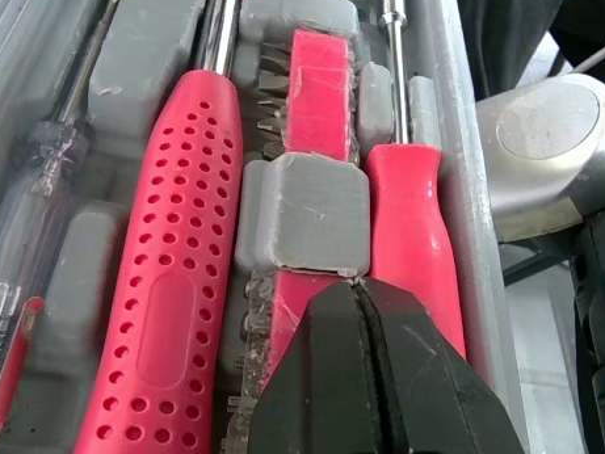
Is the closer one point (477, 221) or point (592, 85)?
point (477, 221)

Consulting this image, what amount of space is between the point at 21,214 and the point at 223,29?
0.073m

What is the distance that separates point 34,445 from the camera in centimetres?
8.9

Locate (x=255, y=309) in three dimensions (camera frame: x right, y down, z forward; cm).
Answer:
(-1.0, 1.7, 10.4)

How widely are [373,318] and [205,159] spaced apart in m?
0.055

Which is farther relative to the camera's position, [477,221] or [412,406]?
[477,221]

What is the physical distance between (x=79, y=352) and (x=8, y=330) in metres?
0.013

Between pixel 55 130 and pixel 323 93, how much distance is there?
65 mm

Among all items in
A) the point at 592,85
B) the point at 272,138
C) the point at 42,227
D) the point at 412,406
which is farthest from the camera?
the point at 592,85

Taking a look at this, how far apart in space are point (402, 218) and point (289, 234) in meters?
0.026

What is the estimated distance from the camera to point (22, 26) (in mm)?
119

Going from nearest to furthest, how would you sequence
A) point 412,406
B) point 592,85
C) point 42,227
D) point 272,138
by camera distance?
point 412,406 → point 42,227 → point 272,138 → point 592,85

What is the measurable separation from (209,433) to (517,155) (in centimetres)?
16.2

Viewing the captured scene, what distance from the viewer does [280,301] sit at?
0.104 m

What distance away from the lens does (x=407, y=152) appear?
0.424ft

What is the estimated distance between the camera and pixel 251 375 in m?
0.096

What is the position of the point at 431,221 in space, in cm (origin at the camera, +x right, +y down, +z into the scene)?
(2.9, -0.1, 11.7)

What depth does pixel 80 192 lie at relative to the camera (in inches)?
4.51

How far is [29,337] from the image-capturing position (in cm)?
9.3

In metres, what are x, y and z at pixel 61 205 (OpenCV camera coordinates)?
(-0.050, -0.004, 0.107)

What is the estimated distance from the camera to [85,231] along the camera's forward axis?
0.350 feet

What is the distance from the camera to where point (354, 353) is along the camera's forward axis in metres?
0.067

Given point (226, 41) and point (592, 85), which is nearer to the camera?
point (226, 41)
